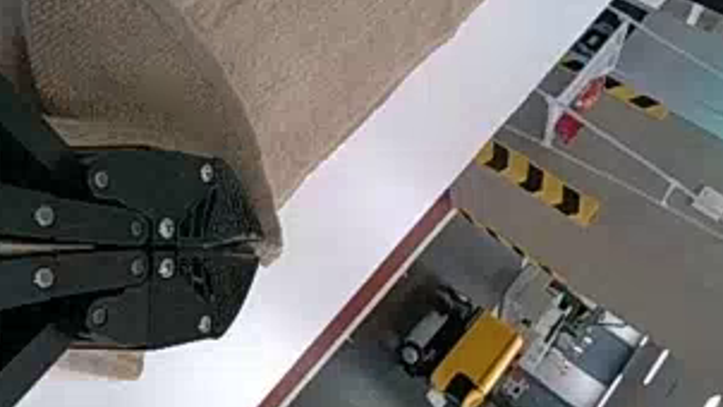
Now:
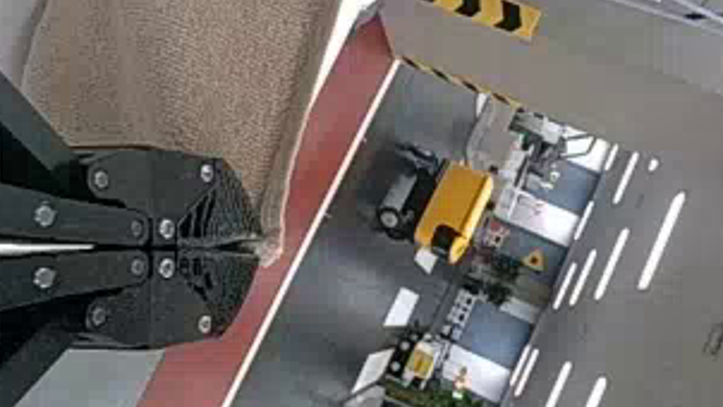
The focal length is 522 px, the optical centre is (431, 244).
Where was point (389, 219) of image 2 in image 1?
[410, 354]
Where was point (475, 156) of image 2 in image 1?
[510, 306]
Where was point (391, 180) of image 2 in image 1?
[423, 314]
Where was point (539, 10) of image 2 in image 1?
[598, 202]
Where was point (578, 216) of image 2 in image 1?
[604, 387]
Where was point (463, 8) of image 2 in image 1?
[526, 183]
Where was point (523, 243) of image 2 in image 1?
[541, 401]
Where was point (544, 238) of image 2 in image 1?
[565, 401]
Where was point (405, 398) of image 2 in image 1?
out of view
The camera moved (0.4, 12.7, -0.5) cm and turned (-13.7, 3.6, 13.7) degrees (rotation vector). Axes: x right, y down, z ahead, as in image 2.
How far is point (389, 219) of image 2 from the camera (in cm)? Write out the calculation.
In image 1: (410, 354)
Lens distortion: small
Without the rotation = (410, 354) rotated by (13.7, -3.6, -13.7) degrees = (389, 235)
Shift in y = 235 - 219 = 16 px
Pixels from centre = 235 - 244 = -9 px
Depth = (focal length * move down - pixels from centre * move ahead) / shift = (522 * 12.7 - (-9) * (-0.5)) / 16 = (6629.4 - 4.5) / 16 = 6624.9 / 16 = 414.1 cm
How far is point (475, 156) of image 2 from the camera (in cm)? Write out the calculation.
In image 1: (510, 306)
Lens distortion: small
Without the rotation = (510, 306) rotated by (13.7, -3.6, -13.7) degrees = (475, 165)
Shift in y = 165 - 156 = 9 px, too small to triangulate
Depth by eye: about 696.1 cm
